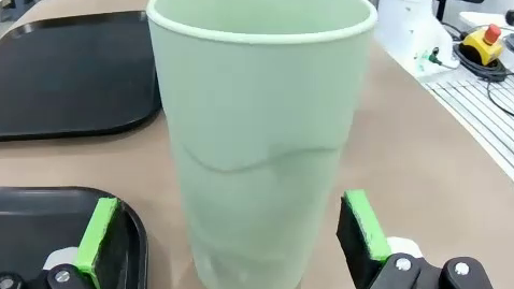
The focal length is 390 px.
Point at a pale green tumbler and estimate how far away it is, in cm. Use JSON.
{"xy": [261, 57], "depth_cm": 10.9}
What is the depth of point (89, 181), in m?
0.28
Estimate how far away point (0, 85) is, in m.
0.41
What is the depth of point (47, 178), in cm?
27.8
